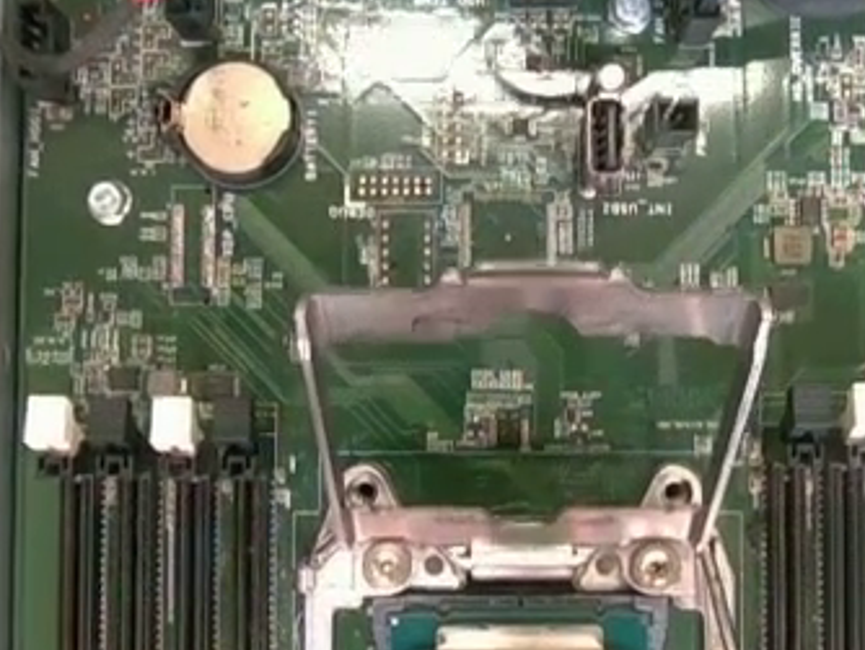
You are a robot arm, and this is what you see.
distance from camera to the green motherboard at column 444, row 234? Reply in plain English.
The z-distance from the camera to the green motherboard at column 444, row 234 is 186 mm.
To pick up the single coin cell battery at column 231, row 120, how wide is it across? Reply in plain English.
Edge to edge, the single coin cell battery at column 231, row 120 spans 22 mm.
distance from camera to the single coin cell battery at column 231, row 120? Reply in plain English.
The z-distance from the camera to the single coin cell battery at column 231, row 120 is 180 mm.
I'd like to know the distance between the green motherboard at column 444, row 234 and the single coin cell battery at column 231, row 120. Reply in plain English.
Going straight from the green motherboard at column 444, row 234 to the single coin cell battery at column 231, row 120 covers 42 mm.
